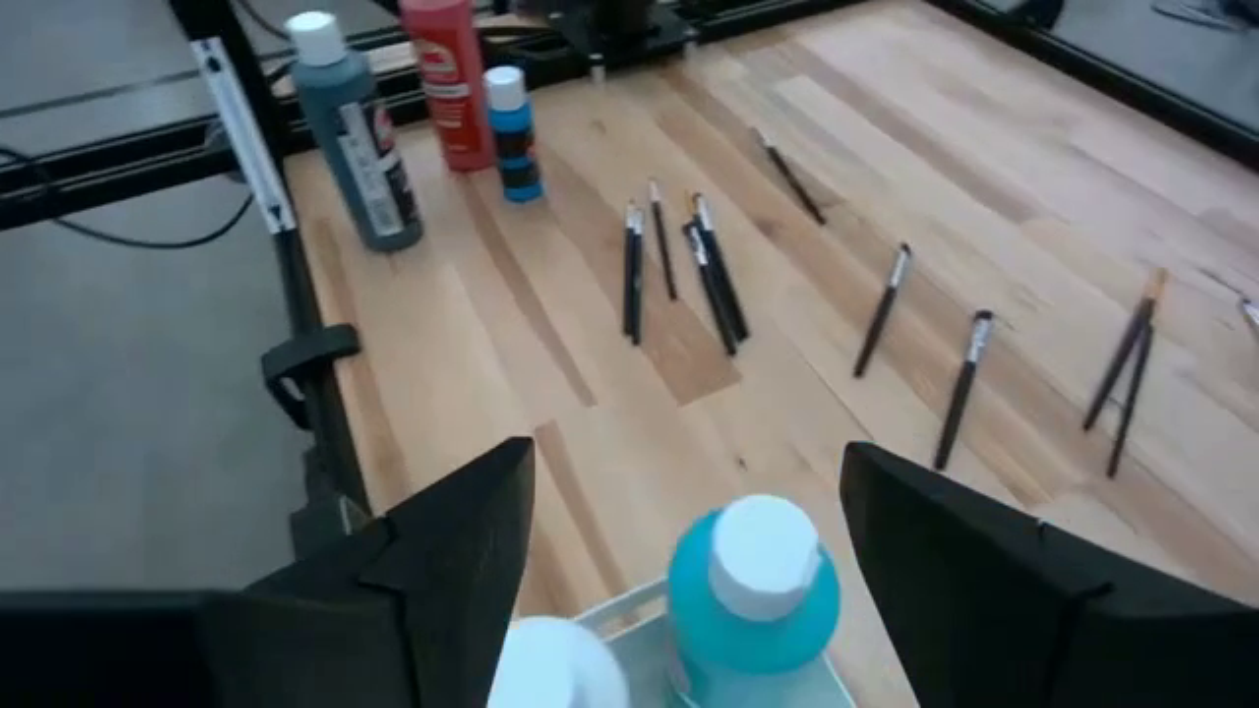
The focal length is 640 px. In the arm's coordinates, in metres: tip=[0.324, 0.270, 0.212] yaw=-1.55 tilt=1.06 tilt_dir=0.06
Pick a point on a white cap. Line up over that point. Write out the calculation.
White cap: pixel (754, 587)
Going straight down, the gripper lands at: (688, 626)
Offset right in the picture ≈ 0.015 m
Offset up in the picture ≈ 0.001 m
Picture right, in the arm's axes = (cos(yaw), sin(yaw)) = (cos(-1.55), sin(-1.55)) = (0.021, -1.000)
Picture up, in the arm's axes = (-sin(yaw), cos(yaw)) = (1.000, 0.021)
Move = offset right × picture right + offset up × picture up = 0.015 × (0.021, -1.000) + 0.001 × (1.000, 0.021) = (0.001, -0.015) m
New position = tip + move = (0.324, 0.270) + (0.001, -0.015) = (0.325, 0.255) m
Distance to move = √(0.001² + (-0.015)²) = 0.015 m
Lined up before the move (within 0.02 m)? 0.015 < 0.02, so yes
